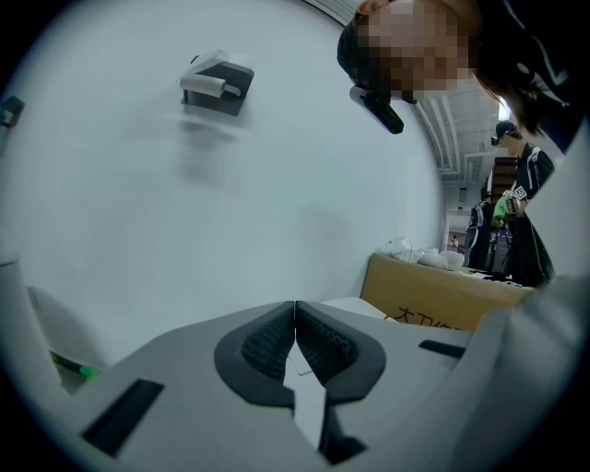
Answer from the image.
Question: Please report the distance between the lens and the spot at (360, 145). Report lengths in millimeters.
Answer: 568 millimetres

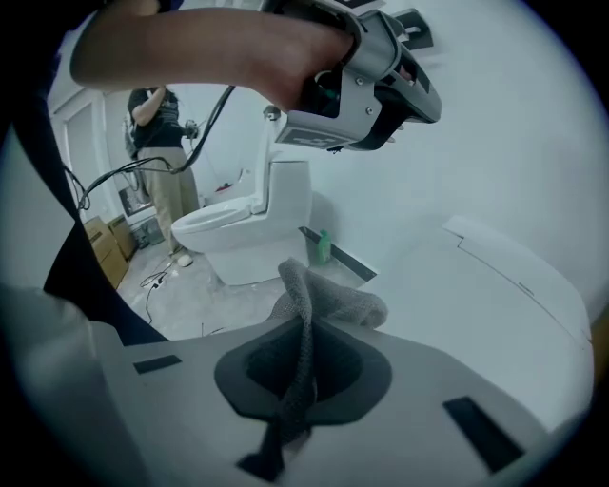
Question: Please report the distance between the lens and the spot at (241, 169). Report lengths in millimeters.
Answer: 1475 millimetres

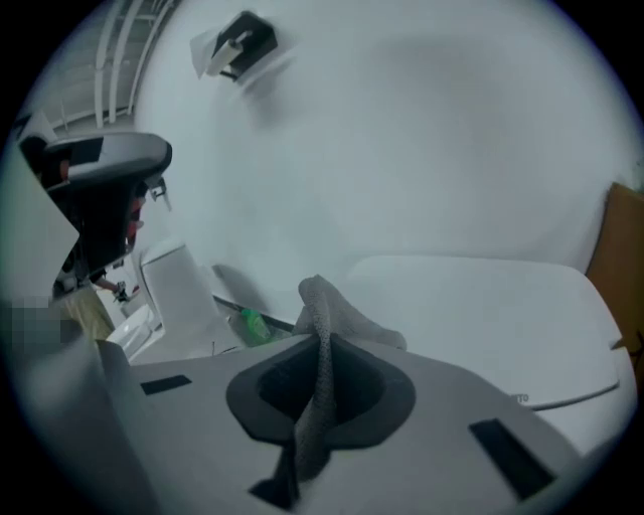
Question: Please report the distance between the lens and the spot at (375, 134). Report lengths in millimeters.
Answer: 221 millimetres

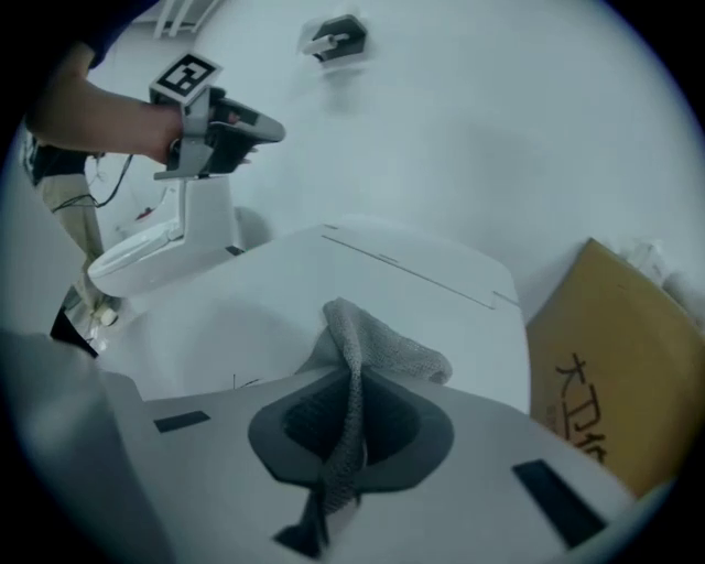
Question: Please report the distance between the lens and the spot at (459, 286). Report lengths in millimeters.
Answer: 221 millimetres

